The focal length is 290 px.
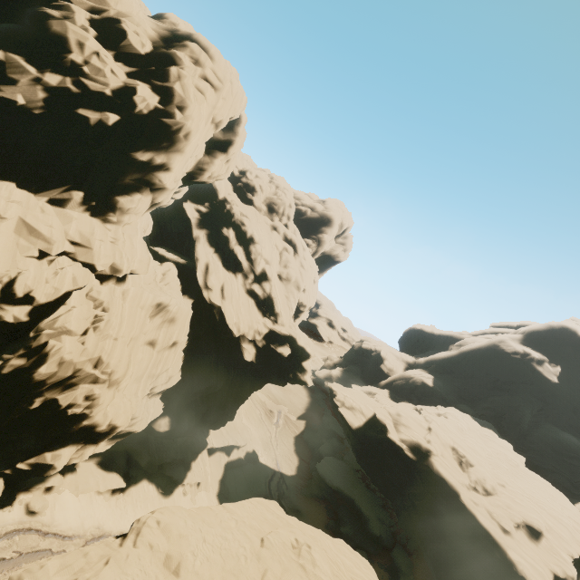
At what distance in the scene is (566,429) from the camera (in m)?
58.6

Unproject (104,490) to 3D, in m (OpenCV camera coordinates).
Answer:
(-17.49, 18.95, 27.38)

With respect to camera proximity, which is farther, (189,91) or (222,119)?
(222,119)

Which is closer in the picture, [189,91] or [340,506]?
[189,91]

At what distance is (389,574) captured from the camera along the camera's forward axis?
34844 millimetres

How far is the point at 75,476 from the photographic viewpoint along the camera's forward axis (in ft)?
85.5

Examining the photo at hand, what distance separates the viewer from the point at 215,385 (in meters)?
36.0

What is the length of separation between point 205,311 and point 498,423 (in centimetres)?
6131

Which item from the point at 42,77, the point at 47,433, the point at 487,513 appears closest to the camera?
the point at 42,77

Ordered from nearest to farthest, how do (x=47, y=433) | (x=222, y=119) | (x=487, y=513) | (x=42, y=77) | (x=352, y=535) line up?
(x=42, y=77)
(x=47, y=433)
(x=222, y=119)
(x=487, y=513)
(x=352, y=535)

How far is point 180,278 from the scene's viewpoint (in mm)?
37906

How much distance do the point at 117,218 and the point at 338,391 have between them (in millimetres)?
40883

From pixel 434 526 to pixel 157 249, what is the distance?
4830 cm

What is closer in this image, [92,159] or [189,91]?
[92,159]

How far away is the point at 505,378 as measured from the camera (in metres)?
62.6

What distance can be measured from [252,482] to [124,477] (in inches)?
843

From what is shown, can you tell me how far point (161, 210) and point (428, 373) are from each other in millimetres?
67111

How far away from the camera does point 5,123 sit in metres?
16.4

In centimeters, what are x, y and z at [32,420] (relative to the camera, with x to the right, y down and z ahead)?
(-1661, 838, 1869)

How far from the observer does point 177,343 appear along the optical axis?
29969mm

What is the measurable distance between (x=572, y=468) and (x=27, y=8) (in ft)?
292

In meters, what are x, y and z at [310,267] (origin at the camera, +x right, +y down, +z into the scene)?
(3.63, -3.95, 51.66)

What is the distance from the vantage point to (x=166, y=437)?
32312mm
